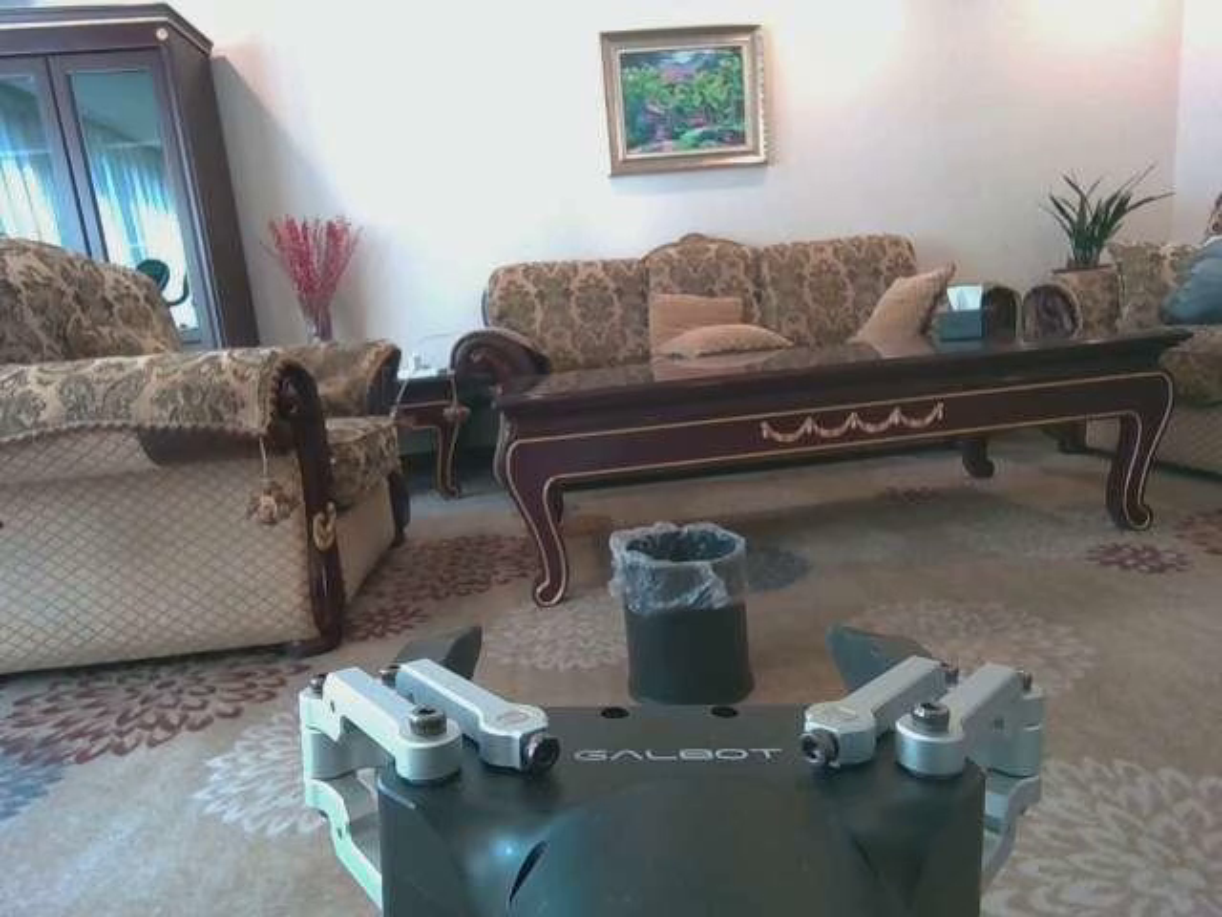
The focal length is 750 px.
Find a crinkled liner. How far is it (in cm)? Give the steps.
Position in the image: (669, 568)
Edges: (613, 568), (745, 568)
Apparent size = 745 - 613 = 132 px
Real size ~ 22.2 cm
Distance from the camera = focal length * real size / apparent size = 750 * 22.2 / 132 = 126.1 cm
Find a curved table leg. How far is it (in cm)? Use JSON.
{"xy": [978, 453], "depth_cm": 260.4}
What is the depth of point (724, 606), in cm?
121.3
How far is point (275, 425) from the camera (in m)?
1.450
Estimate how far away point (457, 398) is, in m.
2.981
